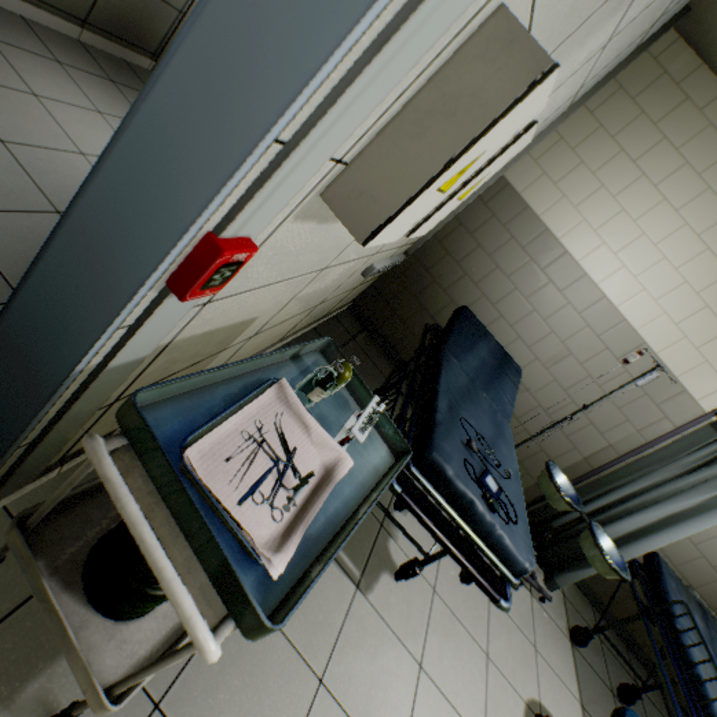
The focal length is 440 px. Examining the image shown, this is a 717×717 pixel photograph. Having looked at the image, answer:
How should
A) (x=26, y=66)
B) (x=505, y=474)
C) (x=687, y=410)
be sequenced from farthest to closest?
(x=687, y=410) → (x=26, y=66) → (x=505, y=474)

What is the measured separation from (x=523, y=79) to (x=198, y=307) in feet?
2.86

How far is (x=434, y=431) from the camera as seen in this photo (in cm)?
207

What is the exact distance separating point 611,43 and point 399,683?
3.20 m

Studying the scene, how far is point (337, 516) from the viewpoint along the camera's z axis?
1.23m

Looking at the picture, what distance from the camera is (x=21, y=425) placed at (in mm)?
988

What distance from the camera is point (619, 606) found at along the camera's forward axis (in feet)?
14.9

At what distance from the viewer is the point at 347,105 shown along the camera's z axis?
67 cm

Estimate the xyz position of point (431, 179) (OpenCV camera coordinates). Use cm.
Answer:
(15, -38, 92)

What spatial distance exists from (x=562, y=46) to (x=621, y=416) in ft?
11.2

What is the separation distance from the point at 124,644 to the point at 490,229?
372 centimetres

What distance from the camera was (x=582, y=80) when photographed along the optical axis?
2467 millimetres

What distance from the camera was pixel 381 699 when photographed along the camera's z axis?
6.74 feet

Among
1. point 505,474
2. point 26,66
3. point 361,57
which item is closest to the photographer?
point 361,57

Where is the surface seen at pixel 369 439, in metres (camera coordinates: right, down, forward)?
(0.04, 0.28, 1.59)

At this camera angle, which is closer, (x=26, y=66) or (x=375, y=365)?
(x=26, y=66)

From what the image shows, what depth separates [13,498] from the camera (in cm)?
138

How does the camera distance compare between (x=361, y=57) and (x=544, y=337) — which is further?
(x=544, y=337)

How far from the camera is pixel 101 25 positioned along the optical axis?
3.55 metres

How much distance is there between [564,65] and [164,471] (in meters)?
2.04

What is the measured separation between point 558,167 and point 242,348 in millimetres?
3021

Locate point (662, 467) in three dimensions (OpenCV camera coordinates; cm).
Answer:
(231, 81, 354)
